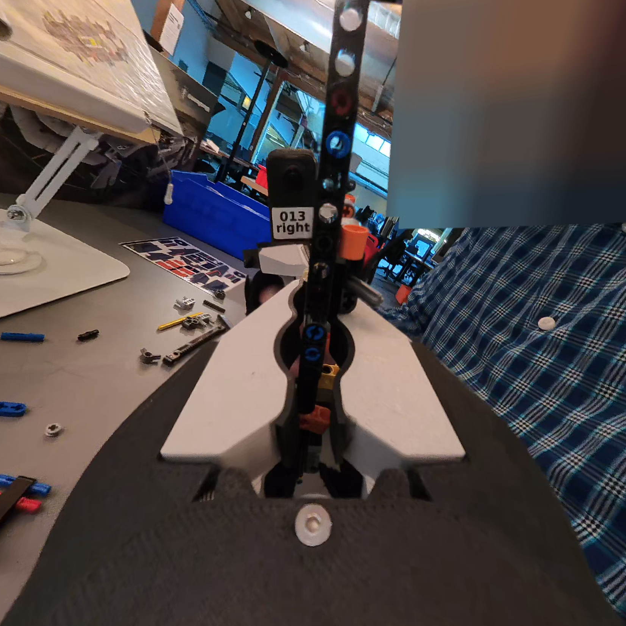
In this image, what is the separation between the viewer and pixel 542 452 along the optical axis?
177 mm

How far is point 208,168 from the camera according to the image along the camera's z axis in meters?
3.973

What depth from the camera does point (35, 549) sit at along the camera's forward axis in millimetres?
140

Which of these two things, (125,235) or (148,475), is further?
(125,235)

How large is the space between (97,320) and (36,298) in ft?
0.164

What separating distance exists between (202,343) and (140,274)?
0.150 metres

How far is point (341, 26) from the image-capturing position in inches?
2.77

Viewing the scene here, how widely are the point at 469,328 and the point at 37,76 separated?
387mm

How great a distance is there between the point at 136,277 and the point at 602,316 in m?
0.454

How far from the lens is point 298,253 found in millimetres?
163

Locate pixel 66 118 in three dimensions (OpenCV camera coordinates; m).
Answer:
(-0.205, -0.162, 0.254)

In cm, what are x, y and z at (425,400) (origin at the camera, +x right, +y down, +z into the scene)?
(2.8, 2.2, 7.5)

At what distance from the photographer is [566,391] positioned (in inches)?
7.37

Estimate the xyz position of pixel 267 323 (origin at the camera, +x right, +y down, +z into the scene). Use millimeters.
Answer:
(-15, 3, 102)

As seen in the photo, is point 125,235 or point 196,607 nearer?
point 196,607

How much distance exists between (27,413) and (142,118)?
0.949ft

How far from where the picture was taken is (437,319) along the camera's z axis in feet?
1.149

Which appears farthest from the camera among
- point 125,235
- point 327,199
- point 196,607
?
point 125,235

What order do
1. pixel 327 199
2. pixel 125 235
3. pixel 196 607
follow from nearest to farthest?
pixel 196 607
pixel 327 199
pixel 125 235

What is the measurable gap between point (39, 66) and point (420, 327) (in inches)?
16.87

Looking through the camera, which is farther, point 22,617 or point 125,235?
point 125,235

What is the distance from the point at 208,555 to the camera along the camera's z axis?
0.046 meters

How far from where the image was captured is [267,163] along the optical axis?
262mm
